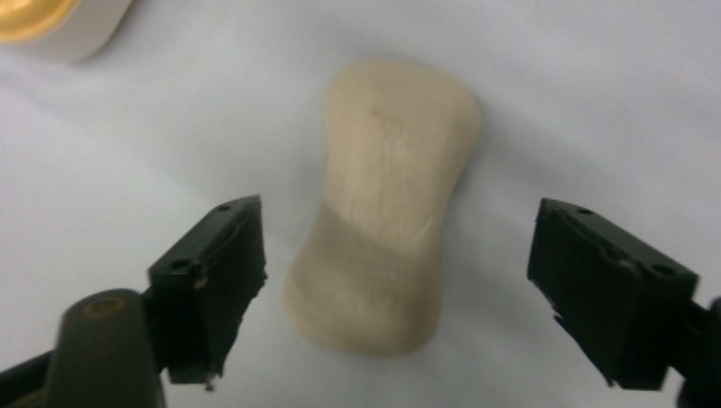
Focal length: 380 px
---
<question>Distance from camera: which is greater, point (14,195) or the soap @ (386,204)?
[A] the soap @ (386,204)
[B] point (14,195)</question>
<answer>B</answer>
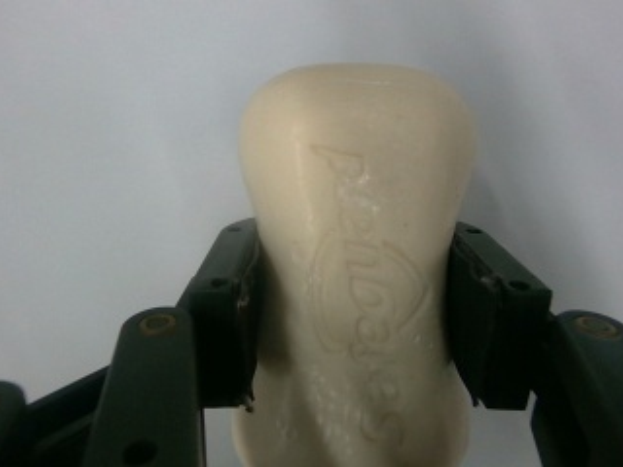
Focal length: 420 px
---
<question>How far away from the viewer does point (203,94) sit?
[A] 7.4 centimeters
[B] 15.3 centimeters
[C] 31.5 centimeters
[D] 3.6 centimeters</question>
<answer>B</answer>
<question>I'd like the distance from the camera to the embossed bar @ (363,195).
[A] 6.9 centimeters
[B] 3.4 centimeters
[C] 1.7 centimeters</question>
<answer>A</answer>
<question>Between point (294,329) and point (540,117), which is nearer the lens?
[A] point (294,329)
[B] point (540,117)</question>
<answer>A</answer>
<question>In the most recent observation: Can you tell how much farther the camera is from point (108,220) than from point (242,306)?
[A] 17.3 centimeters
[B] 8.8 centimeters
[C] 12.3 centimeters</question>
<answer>B</answer>
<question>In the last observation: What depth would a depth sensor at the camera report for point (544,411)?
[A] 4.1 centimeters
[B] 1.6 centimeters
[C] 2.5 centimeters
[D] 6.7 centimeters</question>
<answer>D</answer>
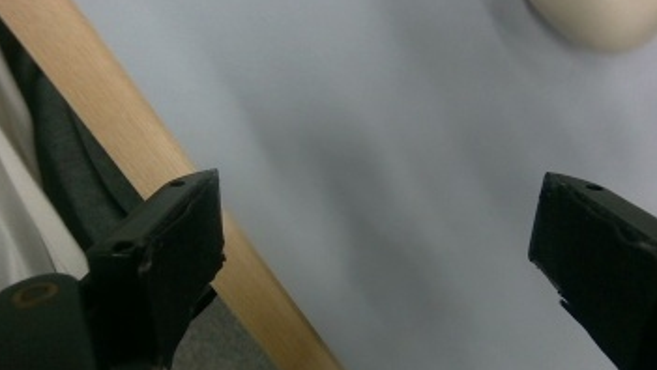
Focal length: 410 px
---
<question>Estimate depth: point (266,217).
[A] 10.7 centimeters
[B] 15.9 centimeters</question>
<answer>B</answer>
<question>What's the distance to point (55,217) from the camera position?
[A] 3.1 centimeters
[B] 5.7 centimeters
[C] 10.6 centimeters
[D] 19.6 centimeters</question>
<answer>D</answer>
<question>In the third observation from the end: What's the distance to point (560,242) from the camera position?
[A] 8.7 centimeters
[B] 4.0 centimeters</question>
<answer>A</answer>
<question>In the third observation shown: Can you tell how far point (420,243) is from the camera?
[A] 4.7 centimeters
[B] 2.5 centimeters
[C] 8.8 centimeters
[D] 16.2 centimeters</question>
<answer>D</answer>
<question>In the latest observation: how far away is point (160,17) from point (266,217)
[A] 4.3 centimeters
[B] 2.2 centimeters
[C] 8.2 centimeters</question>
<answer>C</answer>
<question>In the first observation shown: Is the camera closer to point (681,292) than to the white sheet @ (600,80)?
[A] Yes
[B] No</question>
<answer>A</answer>
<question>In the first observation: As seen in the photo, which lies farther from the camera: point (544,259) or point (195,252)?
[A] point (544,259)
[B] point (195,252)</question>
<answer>A</answer>
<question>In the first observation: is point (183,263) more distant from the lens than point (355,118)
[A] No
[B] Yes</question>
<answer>A</answer>
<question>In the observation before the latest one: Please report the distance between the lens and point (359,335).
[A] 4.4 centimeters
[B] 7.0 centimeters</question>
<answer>B</answer>
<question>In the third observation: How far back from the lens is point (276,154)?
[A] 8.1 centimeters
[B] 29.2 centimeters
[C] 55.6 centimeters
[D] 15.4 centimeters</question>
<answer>D</answer>
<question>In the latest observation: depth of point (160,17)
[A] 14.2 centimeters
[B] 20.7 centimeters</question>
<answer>A</answer>
